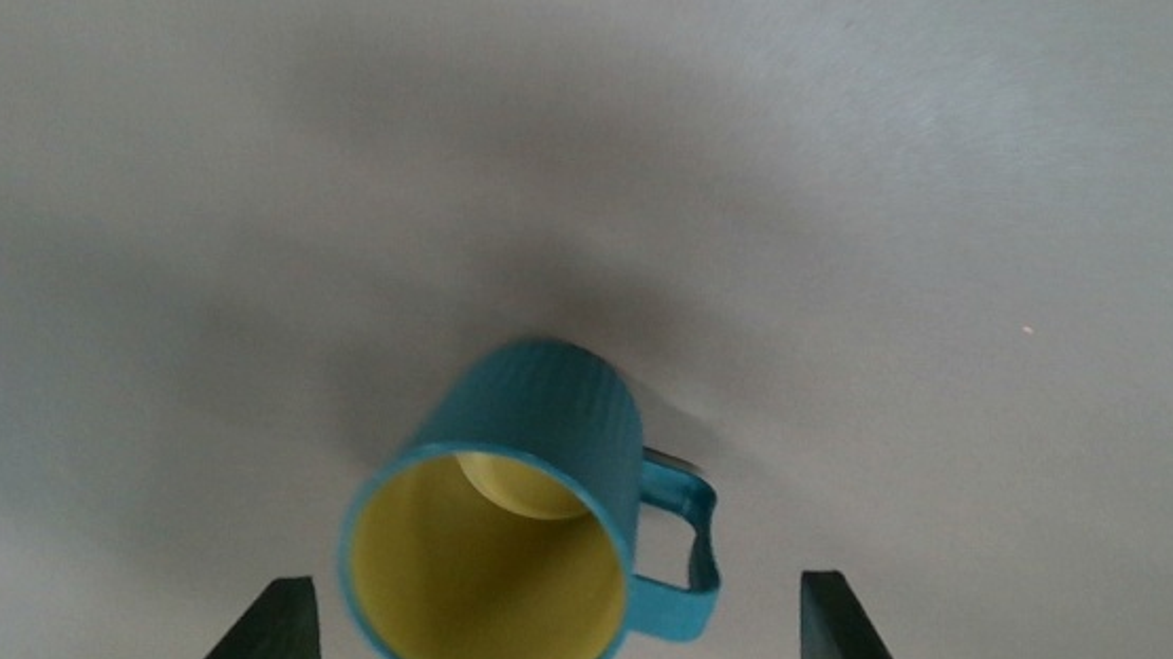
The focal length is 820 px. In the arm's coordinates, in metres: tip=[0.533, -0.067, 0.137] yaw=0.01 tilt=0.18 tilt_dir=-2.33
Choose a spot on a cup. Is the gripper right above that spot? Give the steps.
Cup: pixel (489, 541)
Spot straight below the gripper: (598, 460)
Offset right in the picture ≈ -0.049 m
Offset up in the picture ≈ -0.061 m
Picture right, in the arm's axes = (cos(yaw), sin(yaw)) = (cos(0.01), sin(0.01)) = (1.000, 0.010)
Picture up, in the arm's axes = (-sin(yaw), cos(yaw)) = (-0.010, 1.000)
Move = offset right × picture right + offset up × picture up = -0.049 × (1.000, 0.010) + (-0.061) × (-0.010, 1.000) = (-0.048, -0.061) m
New position = tip + move = (0.533, -0.067) + (-0.048, -0.061) = (0.485, -0.128) m
Distance to move = √((-0.048)² + (-0.061)²) = 0.078 m
Lined up (within 0.02 m)? 0.078 ≥ 0.02, so no
